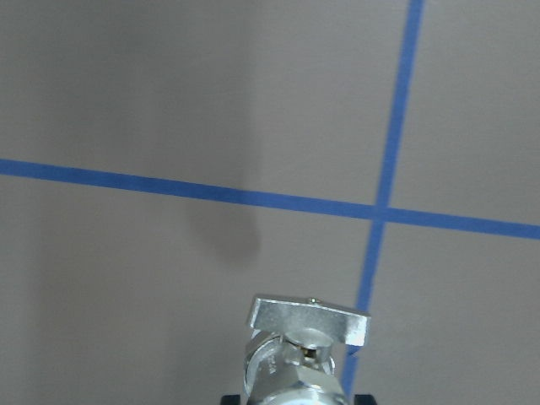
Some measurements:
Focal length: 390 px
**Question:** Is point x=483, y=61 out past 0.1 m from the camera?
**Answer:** Yes

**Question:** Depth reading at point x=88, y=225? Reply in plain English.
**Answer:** Looks like 0.256 m.

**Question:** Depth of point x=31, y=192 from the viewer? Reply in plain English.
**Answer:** 0.251 m.

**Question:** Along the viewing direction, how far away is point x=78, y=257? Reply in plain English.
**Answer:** Roughly 0.259 m.

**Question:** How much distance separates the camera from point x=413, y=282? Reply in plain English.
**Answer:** Somewhere near 0.273 m.

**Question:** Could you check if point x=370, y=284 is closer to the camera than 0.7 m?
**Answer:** Yes

